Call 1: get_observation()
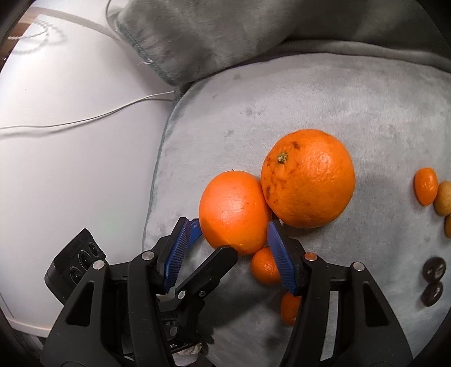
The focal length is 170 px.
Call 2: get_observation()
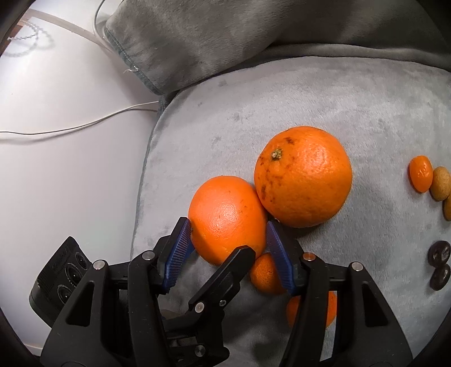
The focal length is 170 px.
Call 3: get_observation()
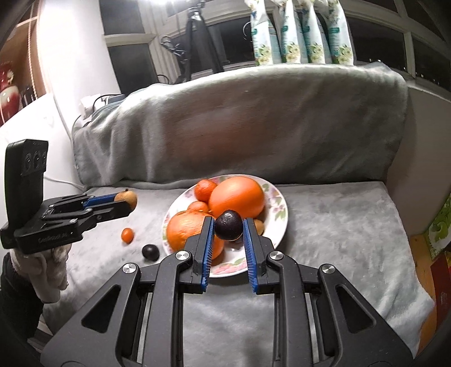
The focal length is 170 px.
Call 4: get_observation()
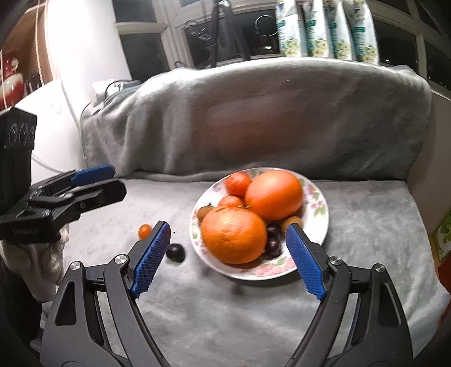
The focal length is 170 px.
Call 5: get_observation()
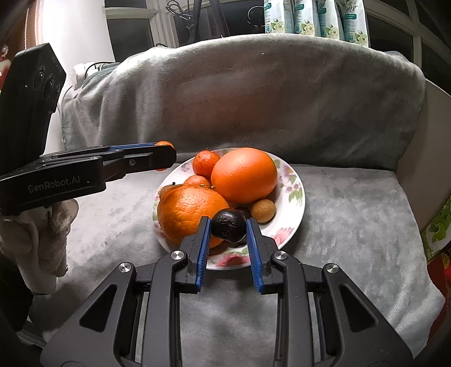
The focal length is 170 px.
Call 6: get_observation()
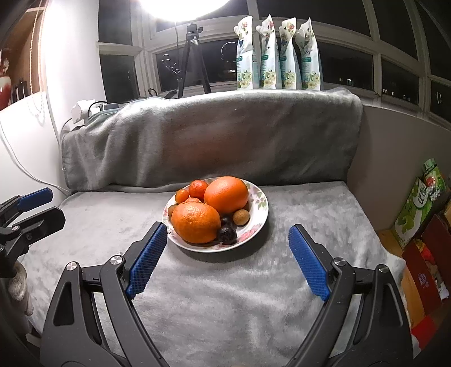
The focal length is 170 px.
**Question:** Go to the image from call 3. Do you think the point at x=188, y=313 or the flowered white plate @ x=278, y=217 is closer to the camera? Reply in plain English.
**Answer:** Out of the point at x=188, y=313 and the flowered white plate @ x=278, y=217, closest to the camera is the point at x=188, y=313.

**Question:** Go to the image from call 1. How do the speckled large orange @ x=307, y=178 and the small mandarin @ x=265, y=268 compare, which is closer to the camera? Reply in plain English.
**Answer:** Between the small mandarin @ x=265, y=268 and the speckled large orange @ x=307, y=178, the nearer to the camera turns out to be the speckled large orange.

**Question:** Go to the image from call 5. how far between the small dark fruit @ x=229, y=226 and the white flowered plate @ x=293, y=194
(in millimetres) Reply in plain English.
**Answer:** Going straight from the small dark fruit @ x=229, y=226 to the white flowered plate @ x=293, y=194 covers 99 mm.

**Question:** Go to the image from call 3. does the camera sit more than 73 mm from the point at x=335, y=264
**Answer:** Yes

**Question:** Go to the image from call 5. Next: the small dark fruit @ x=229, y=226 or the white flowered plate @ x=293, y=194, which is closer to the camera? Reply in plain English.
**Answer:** In the comparison between the small dark fruit @ x=229, y=226 and the white flowered plate @ x=293, y=194, the closer to the camera is the small dark fruit.

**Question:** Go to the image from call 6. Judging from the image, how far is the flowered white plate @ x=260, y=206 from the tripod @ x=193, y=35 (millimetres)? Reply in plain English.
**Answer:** The distance of the flowered white plate @ x=260, y=206 from the tripod @ x=193, y=35 is about 412 mm.

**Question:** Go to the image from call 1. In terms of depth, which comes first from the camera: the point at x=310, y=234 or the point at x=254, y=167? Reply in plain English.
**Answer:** Comparing how far the point at x=310, y=234 and the point at x=254, y=167 are from the camera, the nearer is the point at x=310, y=234.

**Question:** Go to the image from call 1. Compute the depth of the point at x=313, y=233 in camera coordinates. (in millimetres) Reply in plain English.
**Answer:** In camera coordinates, the point at x=313, y=233 has a depth of 127 mm.

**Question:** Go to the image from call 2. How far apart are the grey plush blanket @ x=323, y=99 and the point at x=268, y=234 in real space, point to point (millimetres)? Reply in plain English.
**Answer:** The vector from the grey plush blanket @ x=323, y=99 to the point at x=268, y=234 has a length of 135 mm.

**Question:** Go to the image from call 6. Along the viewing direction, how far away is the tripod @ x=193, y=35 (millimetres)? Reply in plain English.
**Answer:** Relative to the camera, the tripod @ x=193, y=35 sits at a depth of 309 mm.

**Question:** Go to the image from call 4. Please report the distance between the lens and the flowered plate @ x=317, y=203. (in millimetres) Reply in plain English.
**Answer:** The flowered plate @ x=317, y=203 has a depth from the camera of 200 mm.

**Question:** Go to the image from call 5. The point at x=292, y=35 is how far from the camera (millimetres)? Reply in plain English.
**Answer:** The camera is separated from the point at x=292, y=35 by 147 mm.

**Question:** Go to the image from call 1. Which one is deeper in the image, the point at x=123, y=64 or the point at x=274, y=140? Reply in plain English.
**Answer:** Between the point at x=274, y=140 and the point at x=123, y=64, the more distant from the lens is the point at x=123, y=64.

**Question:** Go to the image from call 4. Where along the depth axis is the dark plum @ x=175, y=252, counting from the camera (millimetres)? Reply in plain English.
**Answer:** The estimated depth of the dark plum @ x=175, y=252 from the camera is 204 mm.

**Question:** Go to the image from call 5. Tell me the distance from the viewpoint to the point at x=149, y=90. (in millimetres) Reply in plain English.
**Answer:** The depth of the point at x=149, y=90 is 227 mm.

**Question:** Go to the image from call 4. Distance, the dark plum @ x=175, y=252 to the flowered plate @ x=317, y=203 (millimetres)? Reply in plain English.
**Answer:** Taking depth into account, the dark plum @ x=175, y=252 and the flowered plate @ x=317, y=203 are 193 mm apart.

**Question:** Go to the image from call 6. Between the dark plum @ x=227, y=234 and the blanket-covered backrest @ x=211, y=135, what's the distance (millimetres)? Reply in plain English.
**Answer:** The distance from the dark plum @ x=227, y=234 to the blanket-covered backrest @ x=211, y=135 is 186 mm.

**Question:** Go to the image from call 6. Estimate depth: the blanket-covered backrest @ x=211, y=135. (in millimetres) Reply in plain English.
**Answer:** The photo places the blanket-covered backrest @ x=211, y=135 at a depth of 320 mm.

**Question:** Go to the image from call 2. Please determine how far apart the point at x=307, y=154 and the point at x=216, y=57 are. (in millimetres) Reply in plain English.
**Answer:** Straight-line distance, the point at x=307, y=154 to the point at x=216, y=57: 188 mm.

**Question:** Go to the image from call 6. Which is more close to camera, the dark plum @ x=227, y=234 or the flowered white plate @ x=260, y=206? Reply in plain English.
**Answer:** Between the flowered white plate @ x=260, y=206 and the dark plum @ x=227, y=234, the nearer to the camera turns out to be the dark plum.

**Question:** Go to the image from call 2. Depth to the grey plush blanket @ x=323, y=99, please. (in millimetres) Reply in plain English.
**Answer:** The range from the camera to the grey plush blanket @ x=323, y=99 is 136 mm.

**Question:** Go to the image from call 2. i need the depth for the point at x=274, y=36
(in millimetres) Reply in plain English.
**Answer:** The range from the camera to the point at x=274, y=36 is 143 mm.

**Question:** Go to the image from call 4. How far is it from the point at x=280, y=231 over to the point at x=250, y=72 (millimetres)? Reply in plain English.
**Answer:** The 3D distance between the point at x=280, y=231 and the point at x=250, y=72 comes to 208 mm.

